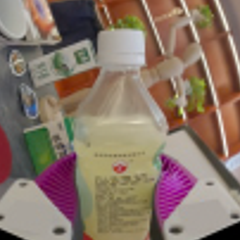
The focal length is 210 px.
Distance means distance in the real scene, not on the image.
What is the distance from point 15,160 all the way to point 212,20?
251.5 centimetres

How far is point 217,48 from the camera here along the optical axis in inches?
86.73

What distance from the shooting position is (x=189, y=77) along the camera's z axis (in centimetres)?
228.6

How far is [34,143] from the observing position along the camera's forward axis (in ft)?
0.959

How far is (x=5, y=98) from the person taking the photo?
273 millimetres

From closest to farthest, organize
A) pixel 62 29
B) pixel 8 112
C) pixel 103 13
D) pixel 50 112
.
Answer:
pixel 8 112 < pixel 50 112 < pixel 62 29 < pixel 103 13

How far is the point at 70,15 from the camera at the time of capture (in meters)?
0.849

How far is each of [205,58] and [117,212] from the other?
2.365 metres

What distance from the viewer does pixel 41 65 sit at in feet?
1.184

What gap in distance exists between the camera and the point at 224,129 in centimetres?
241.9

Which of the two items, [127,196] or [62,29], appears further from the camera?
[62,29]

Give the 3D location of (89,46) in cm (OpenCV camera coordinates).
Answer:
(-5.6, -13.1, 35.4)

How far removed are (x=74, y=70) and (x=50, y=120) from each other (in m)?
0.102

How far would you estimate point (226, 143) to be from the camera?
247.7 cm

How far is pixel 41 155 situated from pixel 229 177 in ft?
2.380

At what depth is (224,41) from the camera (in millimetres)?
2164

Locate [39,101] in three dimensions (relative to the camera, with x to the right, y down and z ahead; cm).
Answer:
(-15.2, -3.1, 37.1)

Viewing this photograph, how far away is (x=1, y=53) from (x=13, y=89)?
0.201ft

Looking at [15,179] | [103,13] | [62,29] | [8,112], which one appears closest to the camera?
[15,179]

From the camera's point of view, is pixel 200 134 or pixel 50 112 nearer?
pixel 50 112

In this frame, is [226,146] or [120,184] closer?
[120,184]

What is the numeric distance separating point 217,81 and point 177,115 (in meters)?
0.656

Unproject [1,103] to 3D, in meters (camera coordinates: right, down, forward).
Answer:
(-0.166, -0.015, 0.258)
